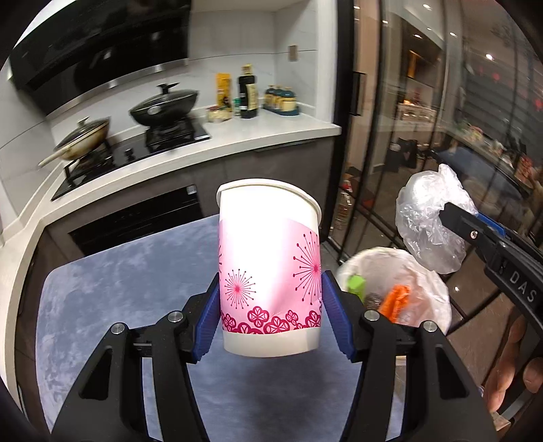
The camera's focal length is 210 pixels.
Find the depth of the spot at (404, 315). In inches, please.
15.3 in
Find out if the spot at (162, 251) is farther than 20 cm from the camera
yes
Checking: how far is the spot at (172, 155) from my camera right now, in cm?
63.1 cm
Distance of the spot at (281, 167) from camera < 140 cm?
yes
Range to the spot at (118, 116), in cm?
81.5 cm
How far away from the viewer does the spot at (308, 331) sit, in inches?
3.6 in
